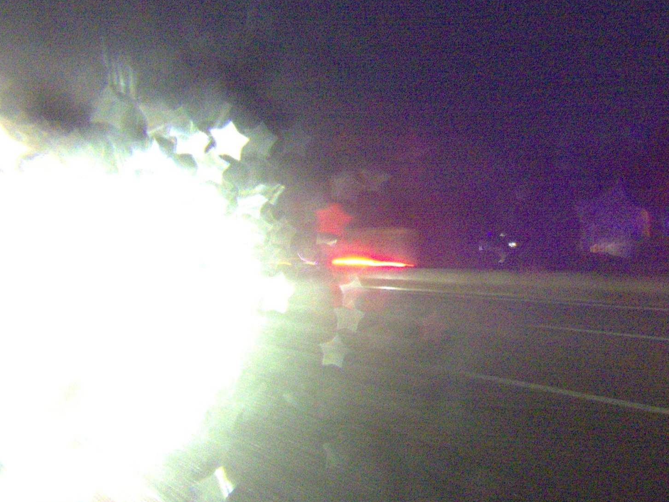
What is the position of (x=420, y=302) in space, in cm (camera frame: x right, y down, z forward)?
(239, 138, 1255)

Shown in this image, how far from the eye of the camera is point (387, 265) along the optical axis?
68.5 feet

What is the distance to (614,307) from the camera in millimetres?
10419

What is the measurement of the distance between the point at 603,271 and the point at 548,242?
30.0 metres

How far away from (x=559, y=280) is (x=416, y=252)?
24.8 metres

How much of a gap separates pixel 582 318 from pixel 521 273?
15.6 feet

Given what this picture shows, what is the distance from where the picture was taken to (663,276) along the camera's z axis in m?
11.0

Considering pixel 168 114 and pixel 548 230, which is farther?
pixel 548 230

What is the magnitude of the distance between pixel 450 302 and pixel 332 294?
441 cm

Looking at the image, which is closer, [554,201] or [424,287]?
[424,287]

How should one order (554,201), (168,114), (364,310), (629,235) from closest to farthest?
1. (168,114)
2. (364,310)
3. (629,235)
4. (554,201)

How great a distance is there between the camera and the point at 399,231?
124ft

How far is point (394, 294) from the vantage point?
48.9ft

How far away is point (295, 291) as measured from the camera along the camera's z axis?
56.7 feet

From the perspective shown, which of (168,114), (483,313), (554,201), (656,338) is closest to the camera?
(168,114)

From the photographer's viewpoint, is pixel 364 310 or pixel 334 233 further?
pixel 334 233

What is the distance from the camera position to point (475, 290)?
14462 mm

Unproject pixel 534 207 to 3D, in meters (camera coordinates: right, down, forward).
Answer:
(17.69, -3.71, 39.33)

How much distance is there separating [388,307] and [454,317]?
220cm

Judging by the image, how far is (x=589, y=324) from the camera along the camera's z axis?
807 centimetres

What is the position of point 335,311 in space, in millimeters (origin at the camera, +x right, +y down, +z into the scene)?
(45, 1427, 11138)

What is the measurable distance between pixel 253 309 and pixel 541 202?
3407cm

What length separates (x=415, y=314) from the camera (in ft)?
33.8
